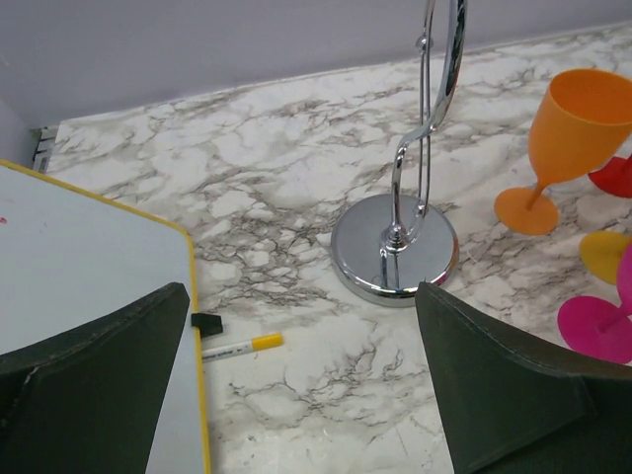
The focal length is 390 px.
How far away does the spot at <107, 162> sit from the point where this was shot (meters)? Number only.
0.569

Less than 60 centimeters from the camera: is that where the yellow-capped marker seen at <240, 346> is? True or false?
True

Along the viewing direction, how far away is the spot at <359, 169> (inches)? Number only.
21.0

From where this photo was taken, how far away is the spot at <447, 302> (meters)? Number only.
0.119

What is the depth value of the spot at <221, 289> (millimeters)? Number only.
438

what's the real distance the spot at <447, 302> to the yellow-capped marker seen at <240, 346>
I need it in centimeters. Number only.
30.9

